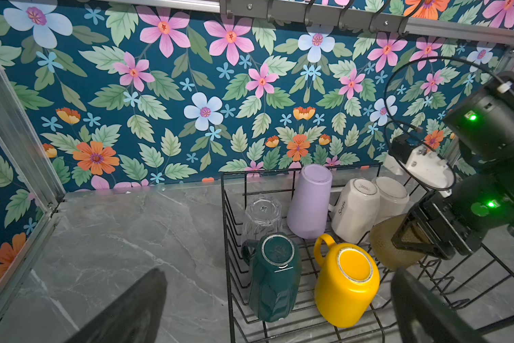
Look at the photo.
### Measuring x from the photo's centre, increasing to the right, is the yellow mug's horizontal error positive or negative?
positive

### Which side of centre, right or left, is the only one the yellow mug is absent from?
left

